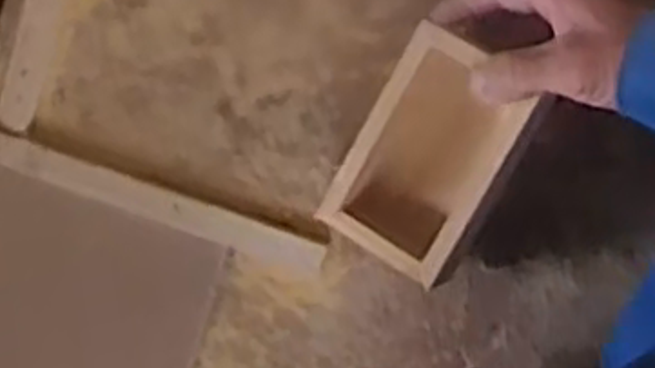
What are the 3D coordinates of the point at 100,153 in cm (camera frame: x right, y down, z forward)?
(-13.7, -1.9, 70.2)

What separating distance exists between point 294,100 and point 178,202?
93 mm

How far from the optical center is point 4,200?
2.313 feet

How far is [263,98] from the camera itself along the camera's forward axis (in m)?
0.688

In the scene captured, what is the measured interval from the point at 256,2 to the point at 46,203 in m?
0.177

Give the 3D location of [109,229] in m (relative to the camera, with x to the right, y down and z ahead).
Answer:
(-0.132, 0.027, 0.702)

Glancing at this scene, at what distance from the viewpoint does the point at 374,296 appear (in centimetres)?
68.7

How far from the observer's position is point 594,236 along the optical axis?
2.181 feet

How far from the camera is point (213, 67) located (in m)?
0.690

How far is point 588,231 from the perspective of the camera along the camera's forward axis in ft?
2.181

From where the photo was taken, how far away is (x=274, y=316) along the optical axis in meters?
0.699

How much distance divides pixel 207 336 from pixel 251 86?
0.155 m

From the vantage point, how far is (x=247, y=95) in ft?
2.263

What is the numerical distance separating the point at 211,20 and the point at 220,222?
0.396 ft

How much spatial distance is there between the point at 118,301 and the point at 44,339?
5.4 centimetres

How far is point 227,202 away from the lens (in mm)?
693

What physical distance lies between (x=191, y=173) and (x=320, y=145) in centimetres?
8.0

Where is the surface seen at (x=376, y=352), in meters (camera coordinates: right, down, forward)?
(0.029, 0.101, 0.691)
